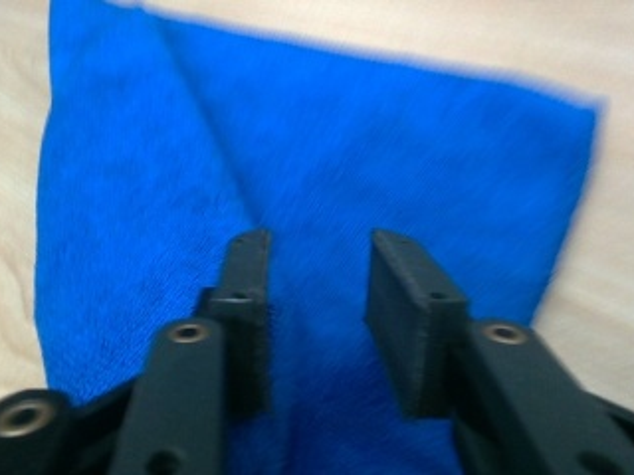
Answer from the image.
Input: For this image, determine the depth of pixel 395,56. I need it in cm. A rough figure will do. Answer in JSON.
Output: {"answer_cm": 19}
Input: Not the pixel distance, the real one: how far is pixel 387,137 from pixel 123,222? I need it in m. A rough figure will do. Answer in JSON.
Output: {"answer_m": 0.10}
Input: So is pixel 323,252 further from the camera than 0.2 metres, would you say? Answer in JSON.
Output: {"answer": false}
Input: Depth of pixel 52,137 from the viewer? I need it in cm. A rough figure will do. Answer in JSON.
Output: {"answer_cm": 17}
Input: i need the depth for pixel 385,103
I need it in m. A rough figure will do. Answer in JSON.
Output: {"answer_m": 0.17}
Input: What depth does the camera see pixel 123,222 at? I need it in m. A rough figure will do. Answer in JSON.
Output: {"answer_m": 0.13}
